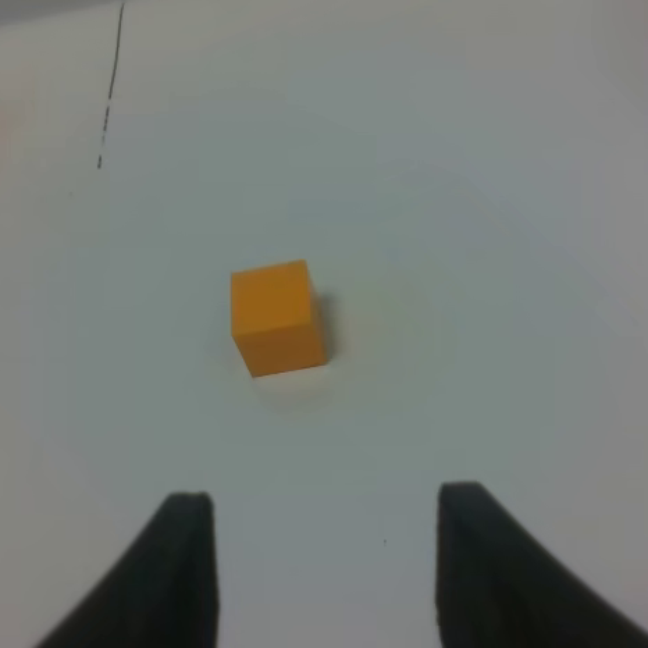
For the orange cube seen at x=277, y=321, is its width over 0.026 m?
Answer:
yes
